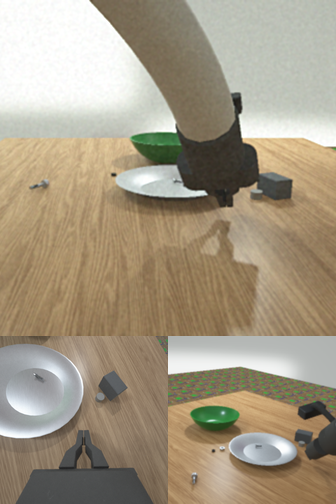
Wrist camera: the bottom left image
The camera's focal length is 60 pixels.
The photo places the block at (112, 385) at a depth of thirteen centimetres.
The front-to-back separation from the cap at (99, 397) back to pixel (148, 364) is seven centimetres.
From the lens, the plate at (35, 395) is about thirteen centimetres away.
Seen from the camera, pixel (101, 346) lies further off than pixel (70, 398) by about six centimetres.
